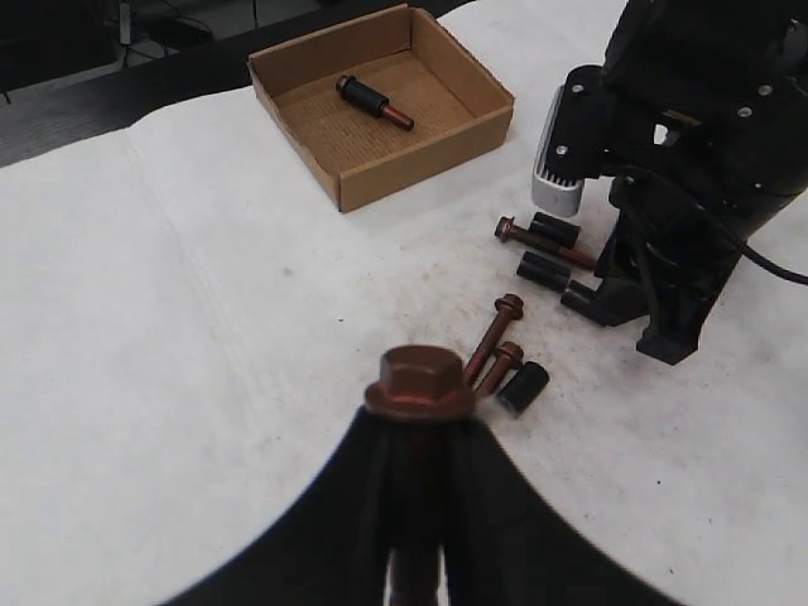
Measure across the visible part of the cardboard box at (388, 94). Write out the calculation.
Real size ≈ 16.8 cm
Edge pixels: (288, 138), (473, 58)
Apparent size = √((473 - 288)² + (138 - 58)²) = 202 px
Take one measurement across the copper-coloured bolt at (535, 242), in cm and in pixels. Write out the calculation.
Real size ≈ 7.1 cm
Edge pixels: (497, 224), (588, 269)
Apparent size = √((588 - 497)² + (269 - 224)²) = 102 px
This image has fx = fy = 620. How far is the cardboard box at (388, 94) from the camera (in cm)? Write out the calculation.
Depth = focal length × real size / apparent size = 620 × 16.8 / 202 = 51.6 cm
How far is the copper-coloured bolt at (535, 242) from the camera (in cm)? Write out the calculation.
Depth = focal length × real size / apparent size = 620 × 7.1 / 102 = 43.2 cm
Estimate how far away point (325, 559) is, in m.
0.068
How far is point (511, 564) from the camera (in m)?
0.068
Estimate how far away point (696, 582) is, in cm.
32.8
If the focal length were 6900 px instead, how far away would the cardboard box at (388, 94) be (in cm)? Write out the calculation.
Depth = focal length × real size / apparent size = 6900 × 16.8 / 202 = 573.9 cm
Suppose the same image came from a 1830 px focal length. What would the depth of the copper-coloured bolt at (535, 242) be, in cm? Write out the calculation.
Depth = focal length × real size / apparent size = 1830 × 7.1 / 102 = 127.4 cm
